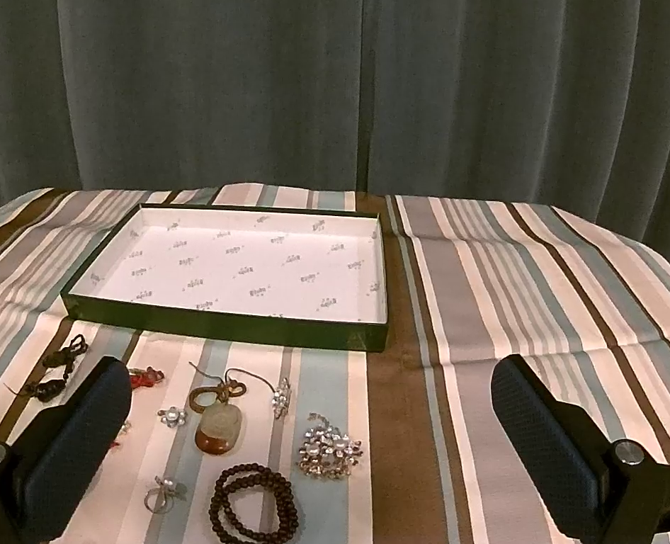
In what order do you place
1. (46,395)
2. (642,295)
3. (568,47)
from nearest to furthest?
(46,395), (642,295), (568,47)

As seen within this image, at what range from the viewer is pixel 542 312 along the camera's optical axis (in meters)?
0.447

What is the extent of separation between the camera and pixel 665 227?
1.035m

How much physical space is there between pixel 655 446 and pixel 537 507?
139 mm

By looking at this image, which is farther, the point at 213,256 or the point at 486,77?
the point at 486,77

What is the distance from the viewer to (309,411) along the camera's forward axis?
0.340 metres

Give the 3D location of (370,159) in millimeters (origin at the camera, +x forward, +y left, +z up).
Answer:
(897, -76, 235)

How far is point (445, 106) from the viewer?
84.3 centimetres

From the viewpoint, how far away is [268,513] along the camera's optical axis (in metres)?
0.263

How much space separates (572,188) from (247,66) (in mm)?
816

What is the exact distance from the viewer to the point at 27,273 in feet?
1.521

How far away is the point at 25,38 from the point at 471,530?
113.5 cm

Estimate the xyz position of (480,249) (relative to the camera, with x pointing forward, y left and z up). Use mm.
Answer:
(552, -191, 27)

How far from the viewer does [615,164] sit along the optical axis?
933mm

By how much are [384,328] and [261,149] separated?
0.616 metres

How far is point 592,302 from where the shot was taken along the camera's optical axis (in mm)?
458

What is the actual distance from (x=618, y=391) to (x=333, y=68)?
723 millimetres

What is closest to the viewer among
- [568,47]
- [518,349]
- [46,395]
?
[46,395]

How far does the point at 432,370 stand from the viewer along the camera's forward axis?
374mm

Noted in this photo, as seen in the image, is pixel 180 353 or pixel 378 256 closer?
pixel 180 353

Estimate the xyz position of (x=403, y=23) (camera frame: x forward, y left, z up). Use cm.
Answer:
(73.6, -13.7, 47.3)

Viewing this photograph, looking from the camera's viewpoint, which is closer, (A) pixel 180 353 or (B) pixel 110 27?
(A) pixel 180 353

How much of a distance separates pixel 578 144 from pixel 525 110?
0.178 metres
